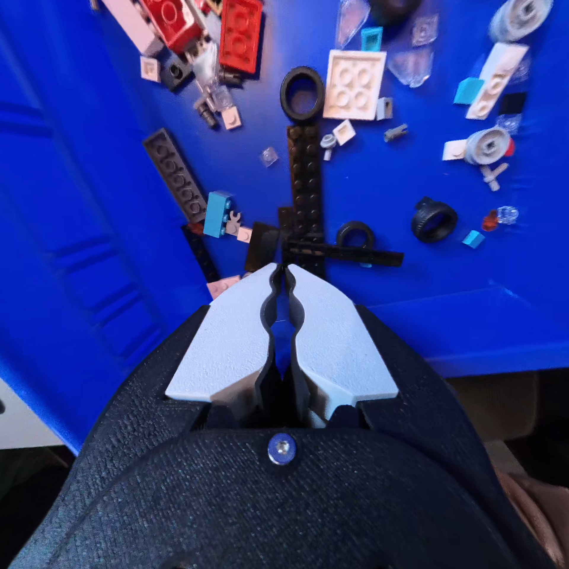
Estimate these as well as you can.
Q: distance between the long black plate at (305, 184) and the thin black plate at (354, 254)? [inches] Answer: 1.9 in
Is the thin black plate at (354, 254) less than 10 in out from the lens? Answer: Yes
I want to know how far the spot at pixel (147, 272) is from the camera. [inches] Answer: 4.7 in
